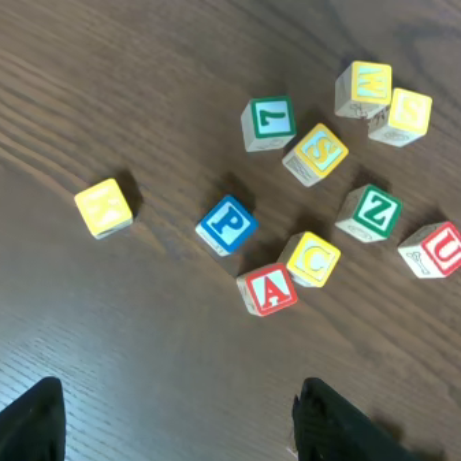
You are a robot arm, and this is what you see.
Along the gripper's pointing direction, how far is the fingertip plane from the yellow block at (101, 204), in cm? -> The forward offset of the yellow block at (101, 204) from the gripper's fingertips along the gripper's pointing direction is 21.2cm.
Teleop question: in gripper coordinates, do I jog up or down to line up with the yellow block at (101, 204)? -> To aim directly at the yellow block at (101, 204), the end effector must shift, in its own frame, down.
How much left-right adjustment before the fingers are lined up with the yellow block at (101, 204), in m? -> Laterally, the yellow block at (101, 204) lies away from the gripper tips by 0.051m left.
